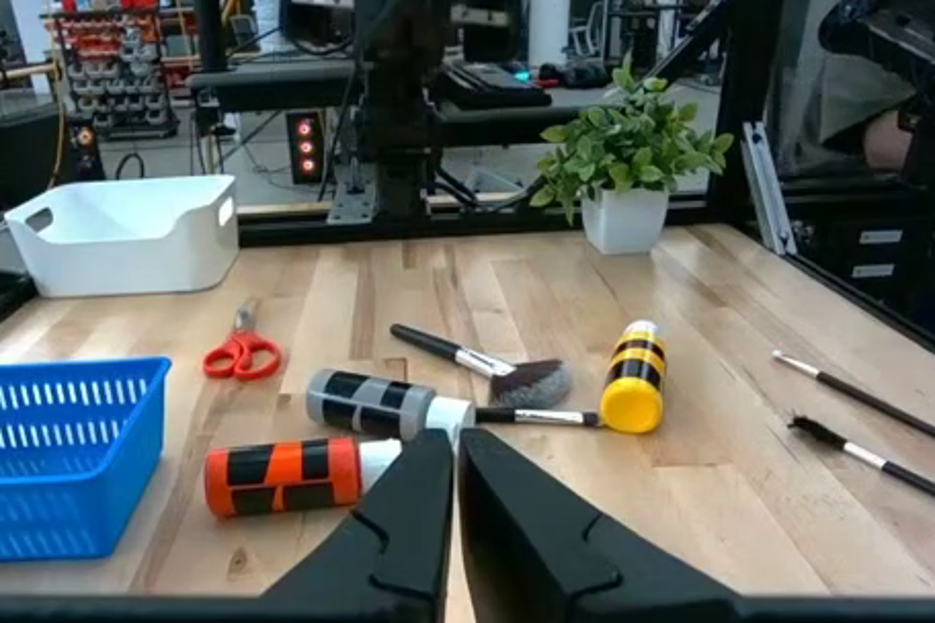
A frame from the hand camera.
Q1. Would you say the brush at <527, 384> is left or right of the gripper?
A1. Going by the photo, right.

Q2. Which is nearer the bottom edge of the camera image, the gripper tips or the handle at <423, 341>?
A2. The gripper tips are nearer the bottom of the camera image than the handle at <423, 341>.

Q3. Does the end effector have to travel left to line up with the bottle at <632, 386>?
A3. no

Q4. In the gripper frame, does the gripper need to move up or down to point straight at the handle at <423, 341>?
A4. In the gripper's own frame, the vertical direction toward the handle at <423, 341> is down.

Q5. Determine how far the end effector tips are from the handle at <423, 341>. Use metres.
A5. The gap is 0.387 m.

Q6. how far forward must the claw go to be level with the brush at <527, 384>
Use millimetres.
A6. I'd say 286 mm.

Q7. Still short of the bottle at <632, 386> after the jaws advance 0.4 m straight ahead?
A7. no

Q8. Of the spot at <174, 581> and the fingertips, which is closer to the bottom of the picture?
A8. The spot at <174, 581> is closer to the bottom edge than the fingertips.

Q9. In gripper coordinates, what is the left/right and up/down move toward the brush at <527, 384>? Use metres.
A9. Aligning the claw with the brush at <527, 384> in the gripper's frame takes 0.072 m to the right and 0.114 m down.

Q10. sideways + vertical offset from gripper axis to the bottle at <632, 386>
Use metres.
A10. It's 0.124 m to the right and 0.099 m down in the gripper's frame.

